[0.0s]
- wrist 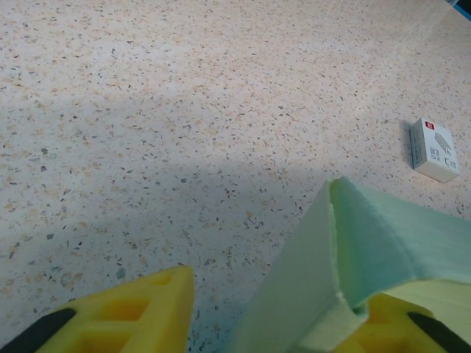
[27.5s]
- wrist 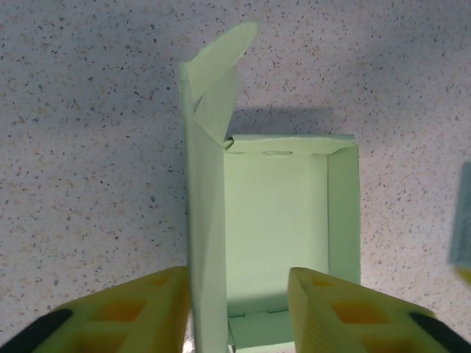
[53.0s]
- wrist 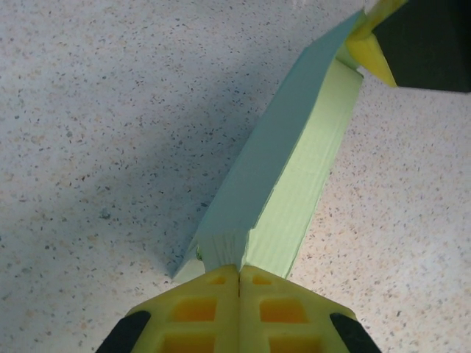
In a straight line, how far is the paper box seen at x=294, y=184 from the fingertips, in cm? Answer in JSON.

{"result_cm": 5.8}

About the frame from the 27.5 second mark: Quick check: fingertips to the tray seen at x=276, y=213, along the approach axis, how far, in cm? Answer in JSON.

{"result_cm": 14.5}

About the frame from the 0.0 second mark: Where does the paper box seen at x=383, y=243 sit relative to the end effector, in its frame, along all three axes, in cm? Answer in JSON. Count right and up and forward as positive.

{"right_cm": 3.0, "up_cm": 3.3, "forward_cm": -2.0}

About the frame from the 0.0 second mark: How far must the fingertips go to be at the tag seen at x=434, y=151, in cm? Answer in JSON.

{"result_cm": 22.5}

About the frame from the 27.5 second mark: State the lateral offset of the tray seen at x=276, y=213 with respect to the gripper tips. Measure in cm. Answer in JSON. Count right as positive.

{"right_cm": 3.2}

